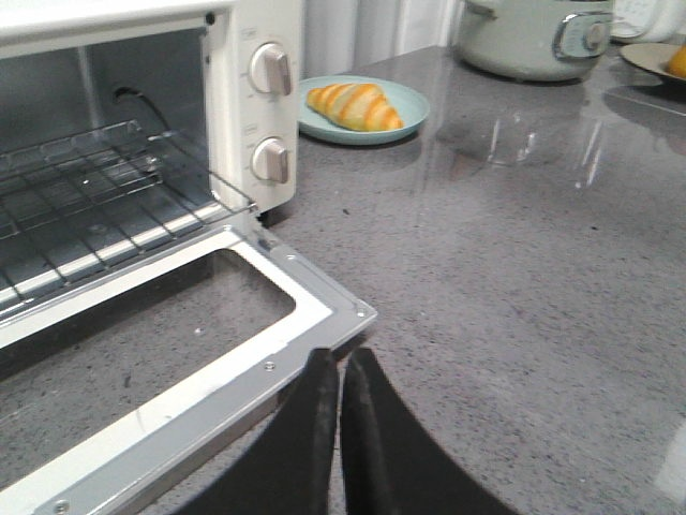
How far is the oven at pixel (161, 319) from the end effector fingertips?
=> 30.9 centimetres
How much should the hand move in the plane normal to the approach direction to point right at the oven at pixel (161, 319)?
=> 13.1 centimetres left, then 12.3 centimetres down
